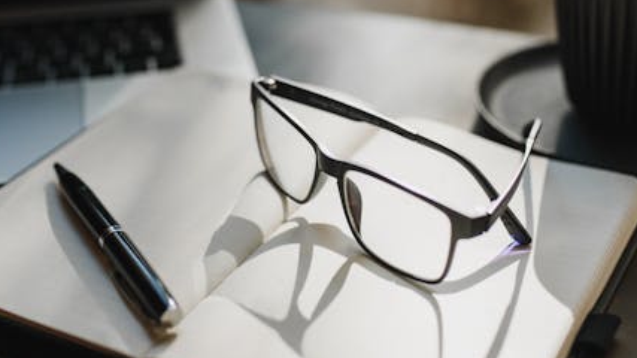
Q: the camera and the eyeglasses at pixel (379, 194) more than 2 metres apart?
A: no
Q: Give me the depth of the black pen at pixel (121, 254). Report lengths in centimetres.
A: around 72.9 centimetres
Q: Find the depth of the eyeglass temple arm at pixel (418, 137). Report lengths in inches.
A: around 29.7 inches
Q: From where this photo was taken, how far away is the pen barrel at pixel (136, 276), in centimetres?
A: around 71.4 centimetres
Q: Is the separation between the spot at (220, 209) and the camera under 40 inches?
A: yes
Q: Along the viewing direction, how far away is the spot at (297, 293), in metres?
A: around 0.713 metres
